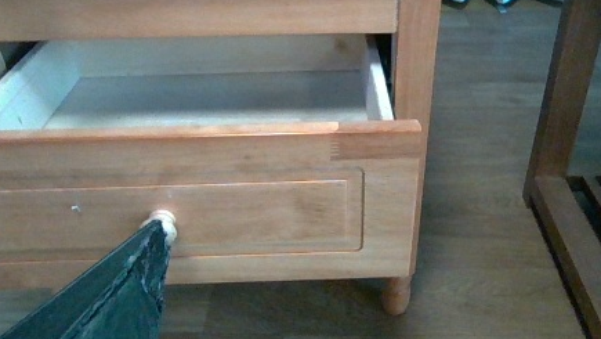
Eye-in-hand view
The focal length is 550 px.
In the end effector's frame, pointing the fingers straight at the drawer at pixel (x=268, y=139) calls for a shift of 5 centimetres to the left and 13 centimetres down.
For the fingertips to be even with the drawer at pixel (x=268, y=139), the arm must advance 23 centimetres.
